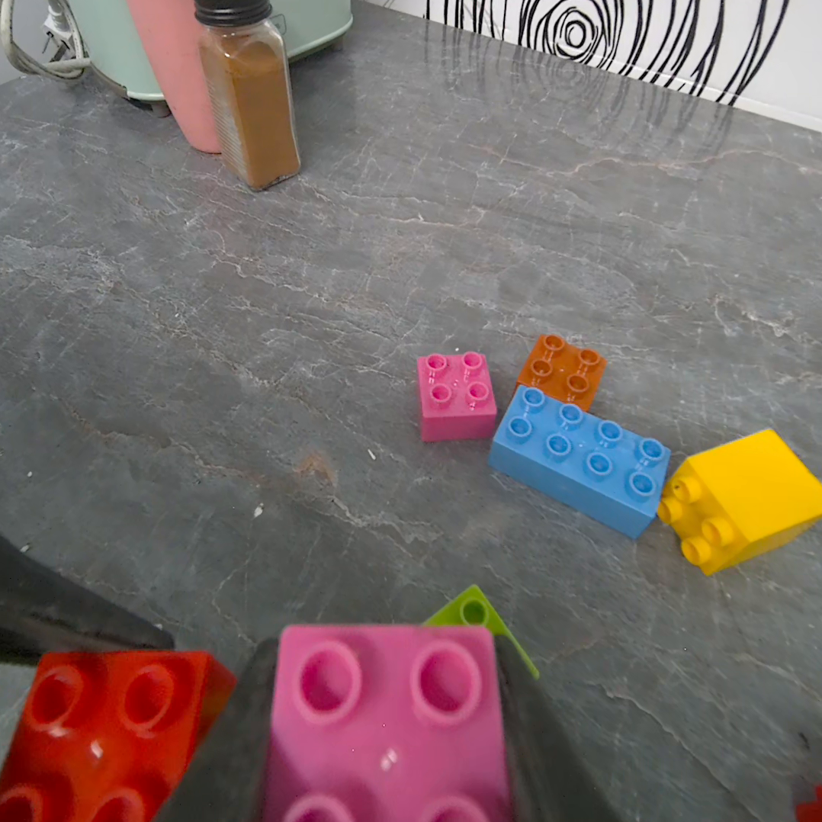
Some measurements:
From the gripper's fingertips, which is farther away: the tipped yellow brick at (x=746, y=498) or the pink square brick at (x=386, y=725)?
tipped yellow brick
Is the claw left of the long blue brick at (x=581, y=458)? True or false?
true
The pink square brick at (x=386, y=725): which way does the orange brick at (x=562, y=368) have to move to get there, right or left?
left
